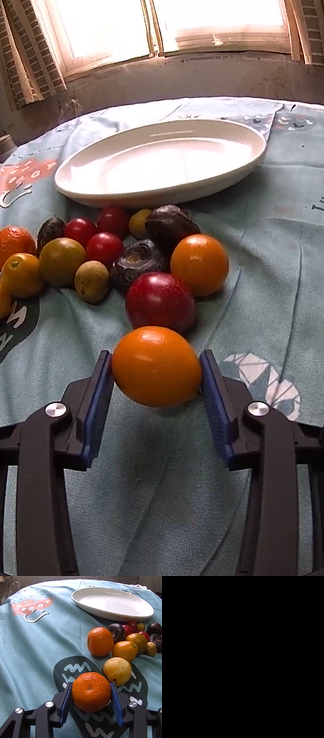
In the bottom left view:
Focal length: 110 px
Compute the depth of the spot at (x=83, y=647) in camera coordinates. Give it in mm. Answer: 187 millimetres
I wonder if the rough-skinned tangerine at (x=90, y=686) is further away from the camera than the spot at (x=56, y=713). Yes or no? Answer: Yes
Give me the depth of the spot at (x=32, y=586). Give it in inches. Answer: 19.4 inches
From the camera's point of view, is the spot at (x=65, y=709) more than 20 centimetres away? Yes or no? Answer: No
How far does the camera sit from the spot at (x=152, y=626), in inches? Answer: 7.6 inches
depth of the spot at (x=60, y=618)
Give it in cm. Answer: 23.9 centimetres
